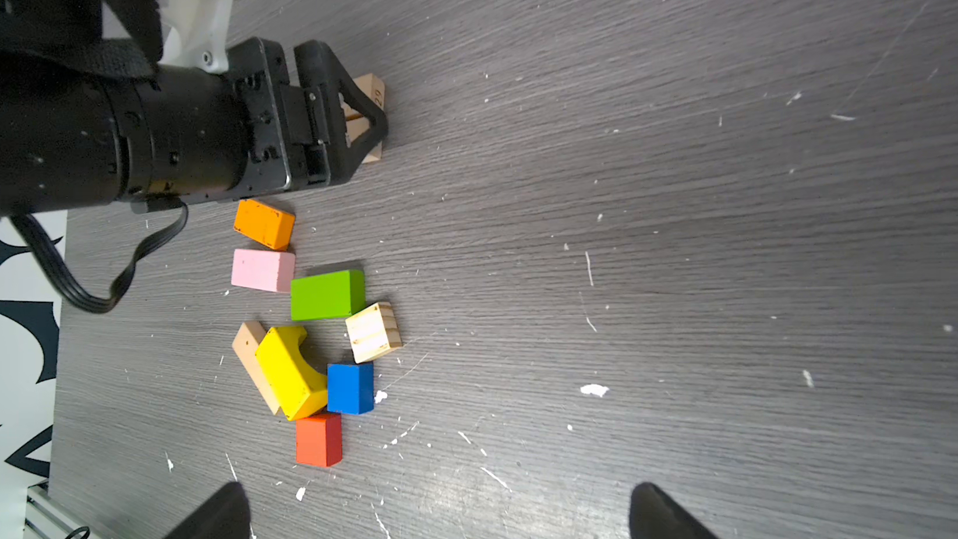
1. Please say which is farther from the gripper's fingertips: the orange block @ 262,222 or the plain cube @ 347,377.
orange block
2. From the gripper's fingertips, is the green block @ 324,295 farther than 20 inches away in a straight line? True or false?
false
